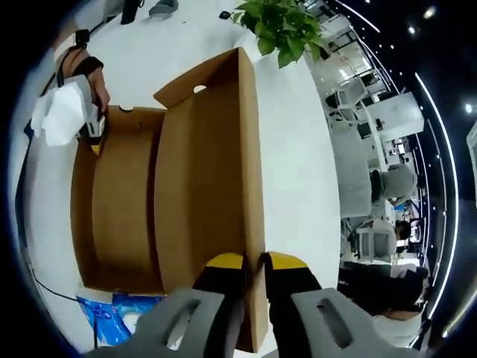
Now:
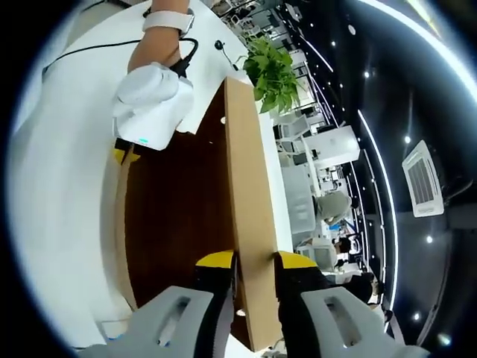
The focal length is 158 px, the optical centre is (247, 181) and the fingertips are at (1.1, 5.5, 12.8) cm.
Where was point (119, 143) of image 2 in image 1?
[92, 140]
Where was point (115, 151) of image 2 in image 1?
[92, 147]
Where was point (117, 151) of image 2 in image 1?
[93, 146]
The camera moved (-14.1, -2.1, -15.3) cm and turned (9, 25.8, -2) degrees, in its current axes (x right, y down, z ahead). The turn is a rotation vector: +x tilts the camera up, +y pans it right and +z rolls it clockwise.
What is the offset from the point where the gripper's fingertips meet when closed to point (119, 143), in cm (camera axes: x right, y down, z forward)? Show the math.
In image 1: (92, 140)
Lens distortion: too large to triangulate
Depth by eye ≈ 17.9 cm
Right of the camera ≈ -19.8 cm
Down from the camera ≈ -5.9 cm
From the fingertips = (right, down, depth) − fingertips = (-19.8, -5.9, 17.9) − (1.1, 5.5, 12.8) = (-20.9, -11.4, 5.1) cm
Would the fingertips close on that exact spot? no
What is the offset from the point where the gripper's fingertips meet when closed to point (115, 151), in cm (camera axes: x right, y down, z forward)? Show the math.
In image 1: (92, 147)
Lens distortion: too large to triangulate
Depth by eye ≈ 19.2 cm
Right of the camera ≈ -22.1 cm
Down from the camera ≈ -5.1 cm
From the fingertips = (right, down, depth) − fingertips = (-22.1, -5.1, 19.2) − (1.1, 5.5, 12.8) = (-23.2, -10.6, 6.4) cm
Would the fingertips close on that exact spot? no
